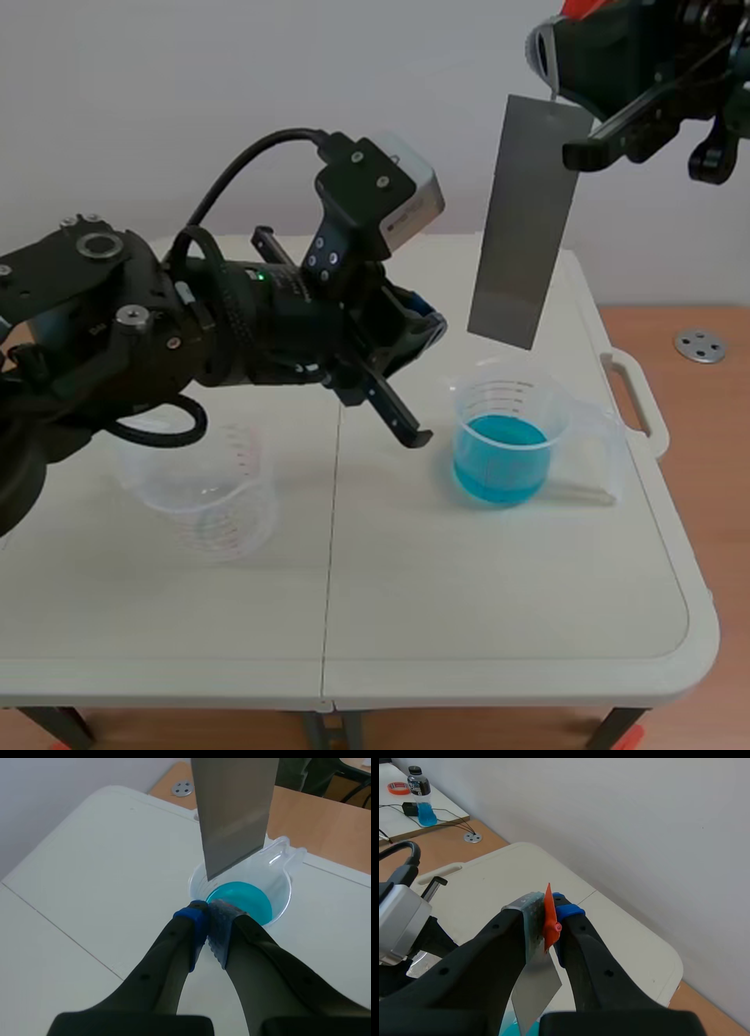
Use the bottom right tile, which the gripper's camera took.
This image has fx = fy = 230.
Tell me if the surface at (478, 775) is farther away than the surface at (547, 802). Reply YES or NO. YES.
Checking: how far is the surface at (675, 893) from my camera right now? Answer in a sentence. The camera is separated from the surface at (675, 893) by 601mm.
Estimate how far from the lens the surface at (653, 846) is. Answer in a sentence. The surface at (653, 846) has a depth from the camera of 578mm.
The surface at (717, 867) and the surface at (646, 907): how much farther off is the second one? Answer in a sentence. Measured from the camera, the surface at (646, 907) sits behind the surface at (717, 867) by 177mm.
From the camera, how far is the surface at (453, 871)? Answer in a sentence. The distance from the camera to the surface at (453, 871) is 552mm.
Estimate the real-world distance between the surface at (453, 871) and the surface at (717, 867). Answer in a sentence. A string stretched from the surface at (453, 871) to the surface at (717, 867) would measure 618mm.
